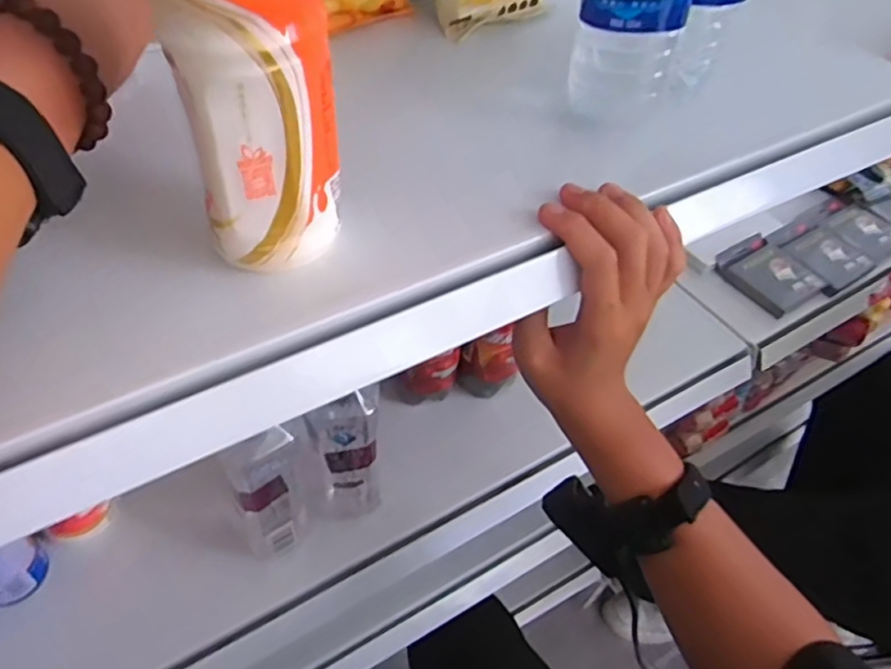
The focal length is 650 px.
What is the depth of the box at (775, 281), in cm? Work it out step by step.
Endpoints: (730, 247), (804, 303)
Physical size ≈ 11.2 cm
Size in the image = √((804 − 730)² + (303 − 247)²) = 93 px
Distance = focal length × physical size ÷ size in the image = 650 × 11.2 ÷ 93 = 78.3 cm
